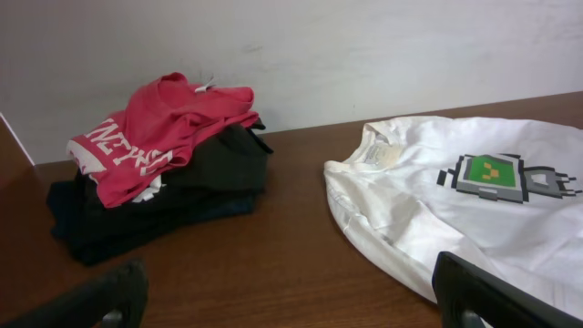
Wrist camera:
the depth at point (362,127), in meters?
0.60 meters.
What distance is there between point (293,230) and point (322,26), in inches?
15 inches.
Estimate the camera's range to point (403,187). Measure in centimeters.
40 centimeters.
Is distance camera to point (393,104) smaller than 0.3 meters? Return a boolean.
False
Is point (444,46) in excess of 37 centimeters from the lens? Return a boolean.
True
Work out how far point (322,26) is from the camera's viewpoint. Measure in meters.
0.54 meters.
